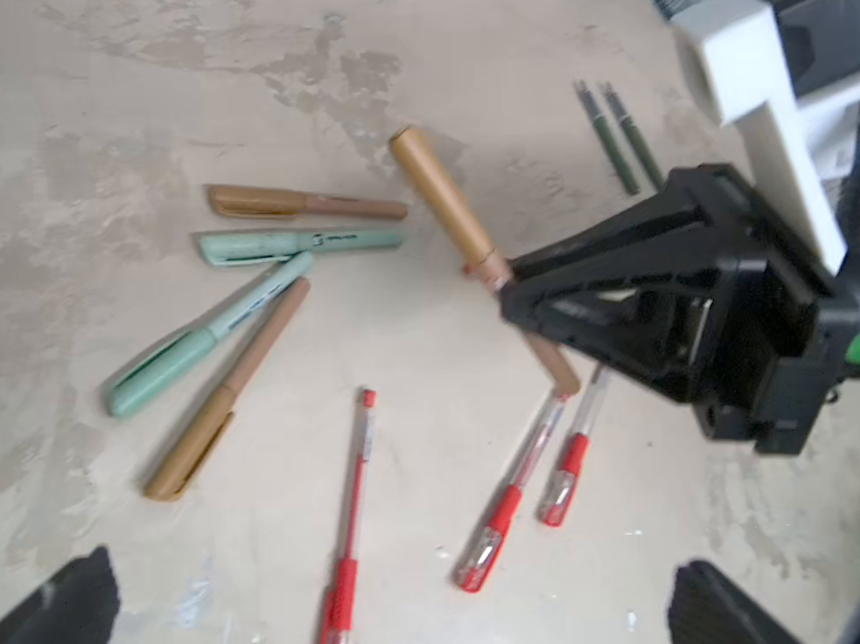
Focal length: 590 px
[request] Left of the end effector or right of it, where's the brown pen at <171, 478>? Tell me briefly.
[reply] It's left for the brown pen at <171, 478>.
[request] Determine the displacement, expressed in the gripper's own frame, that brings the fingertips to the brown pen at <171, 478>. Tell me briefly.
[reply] You'd move 10.0 cm left, 12.0 cm down and 14.2 cm forward.
